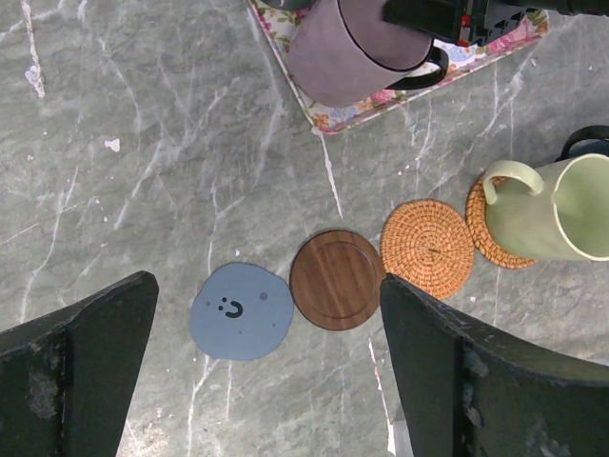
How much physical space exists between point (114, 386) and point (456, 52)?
438 mm

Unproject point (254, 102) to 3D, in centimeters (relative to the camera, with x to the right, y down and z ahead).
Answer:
(-4.5, -11.3, 36.6)

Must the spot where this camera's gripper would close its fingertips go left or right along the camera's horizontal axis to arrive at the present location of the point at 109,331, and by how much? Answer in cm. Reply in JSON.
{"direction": "left", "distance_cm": 3.8}

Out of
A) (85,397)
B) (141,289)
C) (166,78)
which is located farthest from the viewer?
(166,78)

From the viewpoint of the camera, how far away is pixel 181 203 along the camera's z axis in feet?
1.13

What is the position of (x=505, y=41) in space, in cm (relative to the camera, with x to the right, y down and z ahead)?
(21.2, -19.8, 44.4)

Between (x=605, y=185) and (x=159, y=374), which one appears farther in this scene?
(x=605, y=185)

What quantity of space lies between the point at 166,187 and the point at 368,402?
0.870 feet

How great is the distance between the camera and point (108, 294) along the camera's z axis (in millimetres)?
112

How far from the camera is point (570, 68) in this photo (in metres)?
0.47

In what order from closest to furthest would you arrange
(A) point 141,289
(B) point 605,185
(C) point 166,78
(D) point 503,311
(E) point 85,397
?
(E) point 85,397
(A) point 141,289
(C) point 166,78
(B) point 605,185
(D) point 503,311

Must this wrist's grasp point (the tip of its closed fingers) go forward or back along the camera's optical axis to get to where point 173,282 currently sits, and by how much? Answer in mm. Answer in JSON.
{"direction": "forward", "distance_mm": 189}

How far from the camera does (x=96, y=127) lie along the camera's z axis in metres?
0.33

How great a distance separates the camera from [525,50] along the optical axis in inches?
17.89

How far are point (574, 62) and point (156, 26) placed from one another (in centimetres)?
44.7

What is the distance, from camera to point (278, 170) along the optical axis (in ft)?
1.21

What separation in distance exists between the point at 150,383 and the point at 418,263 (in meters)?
0.26

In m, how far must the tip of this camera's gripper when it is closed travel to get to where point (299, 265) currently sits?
0.21

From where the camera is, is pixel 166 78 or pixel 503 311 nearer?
pixel 166 78

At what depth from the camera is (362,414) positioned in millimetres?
377

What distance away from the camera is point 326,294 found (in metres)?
0.37

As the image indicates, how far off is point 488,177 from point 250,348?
24.8 cm

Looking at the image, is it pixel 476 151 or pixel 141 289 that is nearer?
pixel 141 289

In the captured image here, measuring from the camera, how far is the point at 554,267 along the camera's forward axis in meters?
0.45

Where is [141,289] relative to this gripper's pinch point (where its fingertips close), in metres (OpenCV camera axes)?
(-0.039, 0.002, -0.017)

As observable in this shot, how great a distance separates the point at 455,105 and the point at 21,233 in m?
0.41

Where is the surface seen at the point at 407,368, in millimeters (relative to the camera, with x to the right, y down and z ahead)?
(29, 40, 117)
